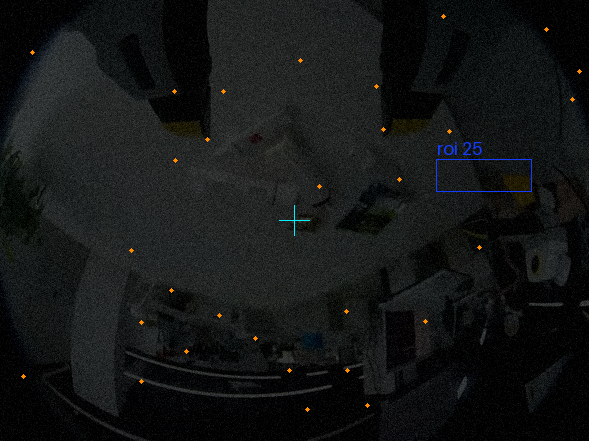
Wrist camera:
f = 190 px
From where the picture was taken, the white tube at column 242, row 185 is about 29.5cm away.
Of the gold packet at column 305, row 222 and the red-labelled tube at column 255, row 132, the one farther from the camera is the gold packet.
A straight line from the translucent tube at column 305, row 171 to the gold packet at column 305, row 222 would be 16.6cm long.
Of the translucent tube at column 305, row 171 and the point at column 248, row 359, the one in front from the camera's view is the translucent tube at column 305, row 171.
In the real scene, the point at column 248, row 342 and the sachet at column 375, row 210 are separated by 588.4cm, point to point.
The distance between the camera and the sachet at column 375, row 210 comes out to 37.9cm.
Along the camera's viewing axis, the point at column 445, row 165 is 28.1cm out.
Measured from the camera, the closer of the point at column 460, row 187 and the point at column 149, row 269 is the point at column 460, row 187.
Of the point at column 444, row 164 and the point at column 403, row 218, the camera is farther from the point at column 403, row 218.
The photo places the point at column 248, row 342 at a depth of 474.3cm.
